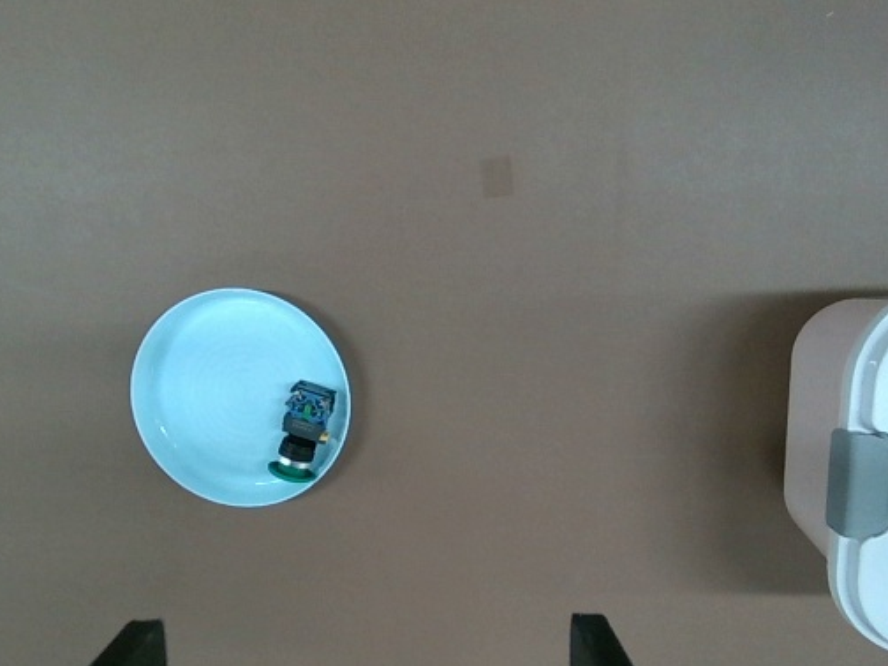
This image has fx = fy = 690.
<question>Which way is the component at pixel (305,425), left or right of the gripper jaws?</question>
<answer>left</answer>
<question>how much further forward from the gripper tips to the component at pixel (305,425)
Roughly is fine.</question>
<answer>39cm</answer>
